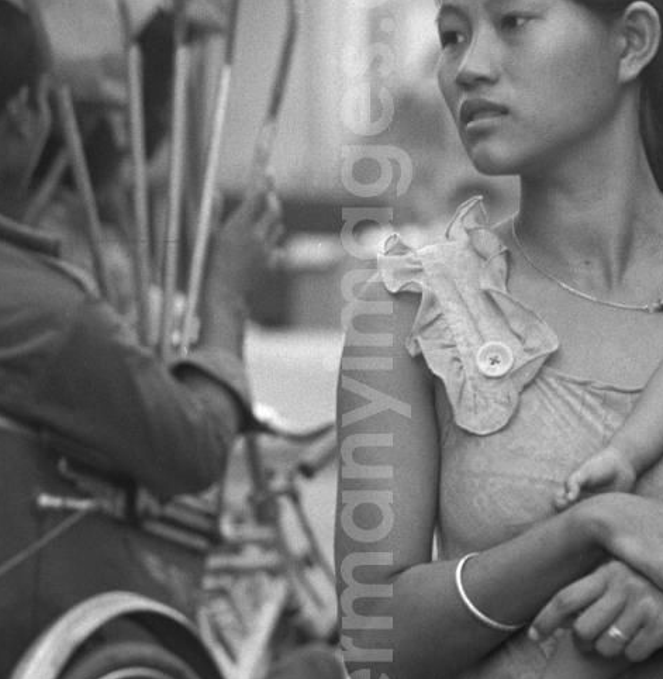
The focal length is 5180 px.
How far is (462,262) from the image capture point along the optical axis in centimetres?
475

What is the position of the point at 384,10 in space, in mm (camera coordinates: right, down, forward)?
(132, -808, 12752)

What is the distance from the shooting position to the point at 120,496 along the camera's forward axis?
765 cm

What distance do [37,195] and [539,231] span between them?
14.0 feet

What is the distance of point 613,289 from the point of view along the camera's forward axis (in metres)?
4.78

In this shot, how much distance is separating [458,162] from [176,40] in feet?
99.7

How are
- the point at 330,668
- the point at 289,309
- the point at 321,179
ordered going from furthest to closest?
the point at 321,179 → the point at 289,309 → the point at 330,668

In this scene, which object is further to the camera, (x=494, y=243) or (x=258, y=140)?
(x=258, y=140)

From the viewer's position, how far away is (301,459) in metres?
9.30

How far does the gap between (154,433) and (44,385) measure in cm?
24

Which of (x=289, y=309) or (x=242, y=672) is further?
(x=289, y=309)

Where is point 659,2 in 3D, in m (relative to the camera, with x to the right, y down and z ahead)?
(0.30, -0.31, 4.77)

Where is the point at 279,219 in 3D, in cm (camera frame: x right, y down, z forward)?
(-9, -21, 890)

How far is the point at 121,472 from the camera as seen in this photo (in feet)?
24.7

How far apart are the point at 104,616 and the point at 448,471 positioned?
2.66 meters

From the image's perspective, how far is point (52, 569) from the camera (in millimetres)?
7431

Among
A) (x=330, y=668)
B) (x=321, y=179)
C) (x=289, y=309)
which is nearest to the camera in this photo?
(x=330, y=668)

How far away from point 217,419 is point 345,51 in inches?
1387

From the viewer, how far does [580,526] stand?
4427mm

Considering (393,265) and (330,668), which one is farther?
(330,668)

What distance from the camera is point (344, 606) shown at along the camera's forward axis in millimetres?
4779

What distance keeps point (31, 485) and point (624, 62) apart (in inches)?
105

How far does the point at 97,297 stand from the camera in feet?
24.5
